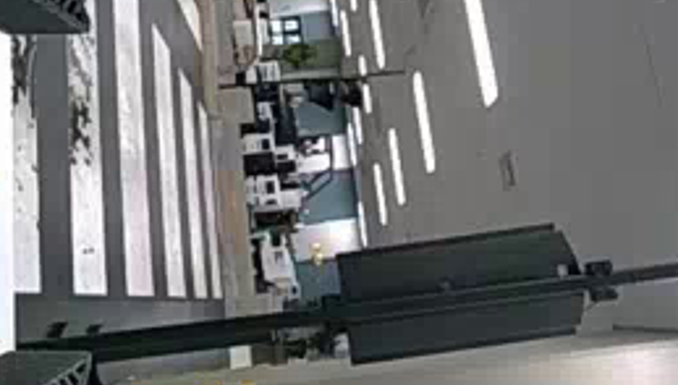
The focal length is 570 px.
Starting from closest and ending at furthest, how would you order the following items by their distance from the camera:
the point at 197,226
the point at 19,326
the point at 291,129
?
the point at 19,326, the point at 197,226, the point at 291,129

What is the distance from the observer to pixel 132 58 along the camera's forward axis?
385.2 cm

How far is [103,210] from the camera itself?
3002 millimetres

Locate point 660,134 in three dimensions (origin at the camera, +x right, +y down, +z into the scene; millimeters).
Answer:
(1462, -264, 2693)

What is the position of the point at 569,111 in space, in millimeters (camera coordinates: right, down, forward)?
(1382, -492, 3532)

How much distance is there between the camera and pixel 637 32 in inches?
109.67

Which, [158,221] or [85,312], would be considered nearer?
[85,312]

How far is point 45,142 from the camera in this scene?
2.381 metres

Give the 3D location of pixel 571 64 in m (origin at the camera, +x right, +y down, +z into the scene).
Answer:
(1.365, -0.758, 3.446)

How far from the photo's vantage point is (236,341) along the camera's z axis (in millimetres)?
1709

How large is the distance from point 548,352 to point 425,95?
4.827 metres

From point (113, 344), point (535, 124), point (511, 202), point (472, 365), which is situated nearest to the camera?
point (113, 344)

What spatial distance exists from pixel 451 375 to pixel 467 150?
3.548 m

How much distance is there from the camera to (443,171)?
21.410 ft

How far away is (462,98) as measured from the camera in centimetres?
562.1

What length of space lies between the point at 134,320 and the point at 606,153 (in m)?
2.844

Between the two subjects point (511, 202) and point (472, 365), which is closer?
point (472, 365)

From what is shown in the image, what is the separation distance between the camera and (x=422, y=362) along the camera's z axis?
2.499 m

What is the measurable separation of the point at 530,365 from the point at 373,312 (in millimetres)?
1040

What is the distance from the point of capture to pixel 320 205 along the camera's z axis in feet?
34.244

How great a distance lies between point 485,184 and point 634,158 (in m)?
2.297

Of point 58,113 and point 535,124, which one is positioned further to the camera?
point 535,124

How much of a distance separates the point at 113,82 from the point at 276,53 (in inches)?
224.80
